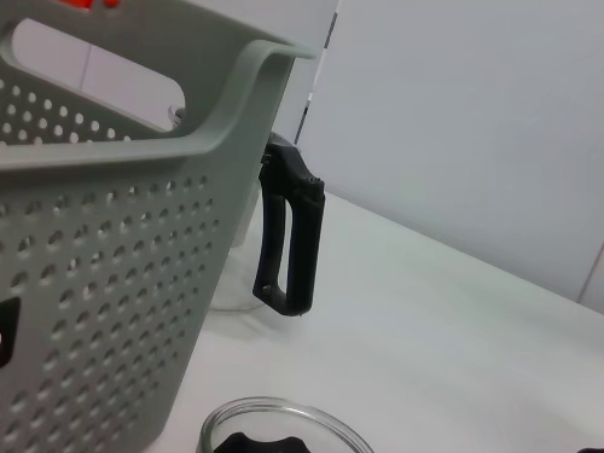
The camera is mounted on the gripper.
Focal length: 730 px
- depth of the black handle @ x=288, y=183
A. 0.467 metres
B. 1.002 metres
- A
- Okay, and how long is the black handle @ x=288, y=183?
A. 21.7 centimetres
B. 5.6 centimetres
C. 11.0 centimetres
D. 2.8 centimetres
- C
